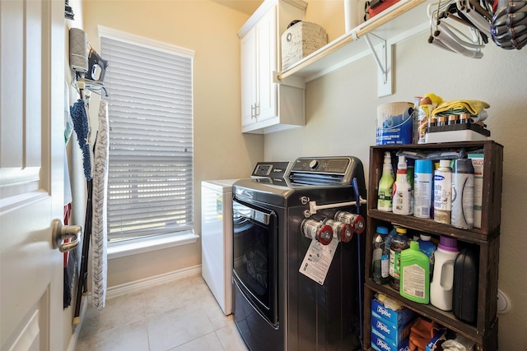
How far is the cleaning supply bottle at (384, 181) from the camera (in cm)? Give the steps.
Edges: (388, 151), (384, 211)
True size ≈ 28.8 cm
Apparent size = √((388 − 384)² + (211 − 151)²) = 60 px
Focal length ≈ 220 px
Distance = focal length × true size / apparent size = 220 × 28.8 / 60 = 105.6 cm
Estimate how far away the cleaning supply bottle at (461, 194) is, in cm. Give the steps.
Edges: (463, 158), (462, 229)
True size ≈ 25.4 cm
Apparent size = √((463 − 462)² + (229 − 158)²) = 71 px
Distance = focal length × true size / apparent size = 220 × 25.4 / 71 = 78.7 cm
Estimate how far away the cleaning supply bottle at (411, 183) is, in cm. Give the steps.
Edges: (410, 158), (410, 213)
True size ≈ 25.9 cm
Apparent size = 213 − 158 = 55 px
Distance = focal length × true size / apparent size = 220 × 25.9 / 55 = 103.6 cm
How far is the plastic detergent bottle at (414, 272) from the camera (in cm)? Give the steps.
Edges: (415, 240), (414, 302)
True size ≈ 26.2 cm
Apparent size = √((415 − 414)² + (302 − 240)²) = 62 px
Distance = focal length × true size / apparent size = 220 × 26.2 / 62 = 93.0 cm
